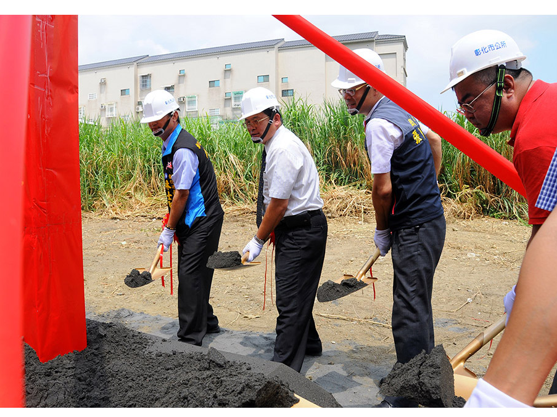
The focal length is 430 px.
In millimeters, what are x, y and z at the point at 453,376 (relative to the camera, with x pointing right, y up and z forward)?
(655, -627, 1591)

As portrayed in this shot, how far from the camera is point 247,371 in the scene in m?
1.76

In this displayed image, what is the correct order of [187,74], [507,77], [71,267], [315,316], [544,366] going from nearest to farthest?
[544,366]
[507,77]
[71,267]
[315,316]
[187,74]

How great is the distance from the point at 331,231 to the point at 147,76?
31.1 m

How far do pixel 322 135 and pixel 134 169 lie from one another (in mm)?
5082

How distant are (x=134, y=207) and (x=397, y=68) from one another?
20.6m

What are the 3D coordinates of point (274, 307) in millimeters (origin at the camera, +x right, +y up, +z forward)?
(-44, -1173, 5016)

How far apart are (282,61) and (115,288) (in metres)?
28.2

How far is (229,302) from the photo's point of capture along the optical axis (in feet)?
17.2

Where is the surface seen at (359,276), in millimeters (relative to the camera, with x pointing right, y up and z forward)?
(608, -512, 3179)

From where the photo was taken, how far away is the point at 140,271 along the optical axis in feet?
13.5

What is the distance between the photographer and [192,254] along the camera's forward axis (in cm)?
378

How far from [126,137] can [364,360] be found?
32.7 ft

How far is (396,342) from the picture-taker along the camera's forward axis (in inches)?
105

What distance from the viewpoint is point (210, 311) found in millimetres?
4187

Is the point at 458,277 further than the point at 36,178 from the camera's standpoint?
Yes

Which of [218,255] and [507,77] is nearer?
[507,77]

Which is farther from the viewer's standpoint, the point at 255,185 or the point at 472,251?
the point at 255,185

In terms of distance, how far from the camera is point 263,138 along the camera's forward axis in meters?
3.31

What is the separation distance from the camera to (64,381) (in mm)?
1786

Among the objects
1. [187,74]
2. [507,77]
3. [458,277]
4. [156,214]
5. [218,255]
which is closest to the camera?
[507,77]

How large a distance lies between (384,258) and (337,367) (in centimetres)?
400

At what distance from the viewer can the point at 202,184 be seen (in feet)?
12.7
